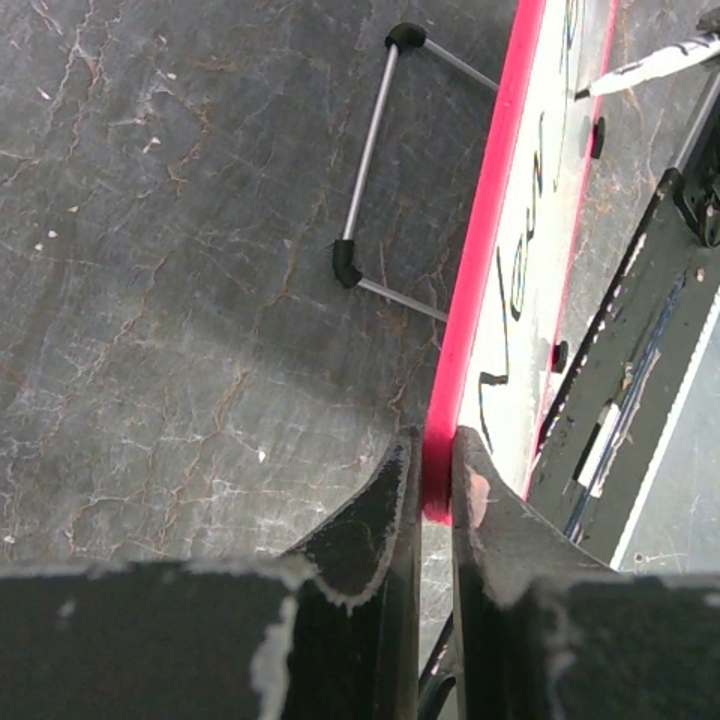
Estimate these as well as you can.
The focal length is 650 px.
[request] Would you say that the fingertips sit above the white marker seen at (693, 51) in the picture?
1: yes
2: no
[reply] 2
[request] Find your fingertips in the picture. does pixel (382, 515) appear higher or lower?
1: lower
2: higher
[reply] 1
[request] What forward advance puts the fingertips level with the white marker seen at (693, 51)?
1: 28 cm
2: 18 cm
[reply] 2
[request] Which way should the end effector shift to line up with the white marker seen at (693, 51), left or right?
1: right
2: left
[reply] 1
